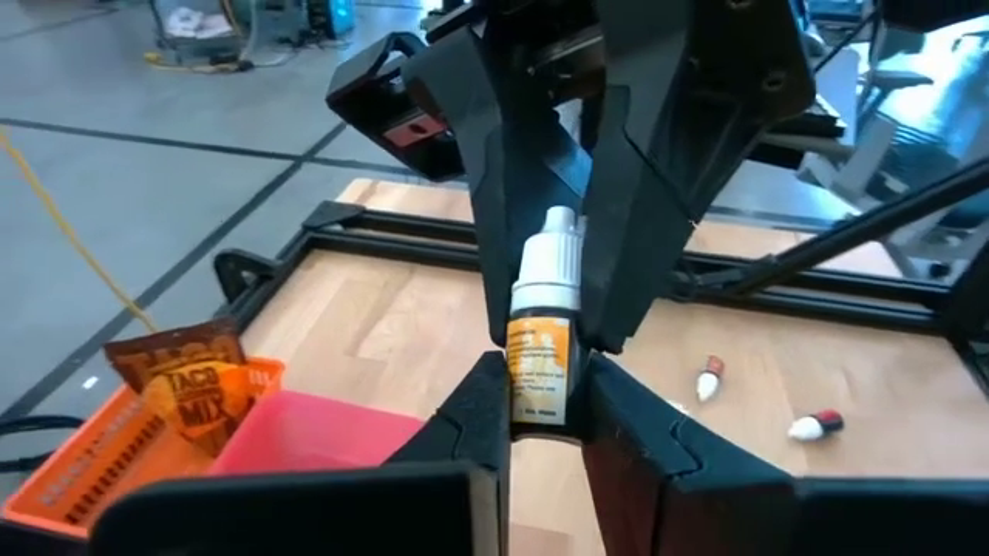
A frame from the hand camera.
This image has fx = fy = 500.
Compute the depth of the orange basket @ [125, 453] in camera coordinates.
38.1 cm.
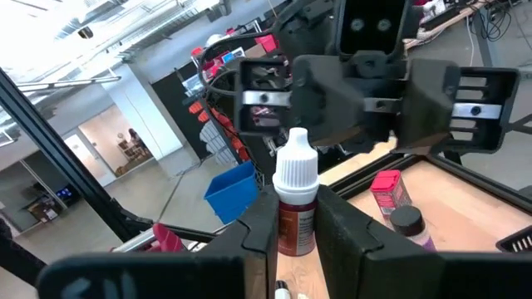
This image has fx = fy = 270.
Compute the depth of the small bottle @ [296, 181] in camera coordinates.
9.6 cm.
